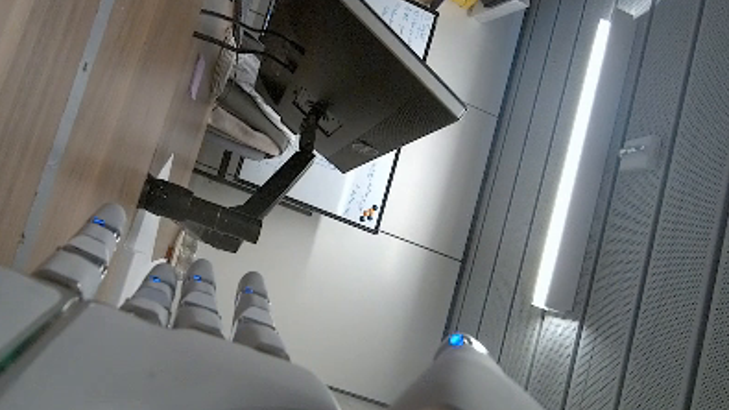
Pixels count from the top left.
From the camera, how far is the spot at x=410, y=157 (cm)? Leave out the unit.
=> 250.7
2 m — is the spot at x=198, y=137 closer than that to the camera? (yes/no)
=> yes
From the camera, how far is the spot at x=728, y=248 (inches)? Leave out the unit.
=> 56.5
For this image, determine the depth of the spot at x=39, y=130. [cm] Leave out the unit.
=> 20.0
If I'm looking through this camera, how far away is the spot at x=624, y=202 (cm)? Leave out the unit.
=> 178.7
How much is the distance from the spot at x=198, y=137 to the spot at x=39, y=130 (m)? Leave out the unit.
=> 0.915
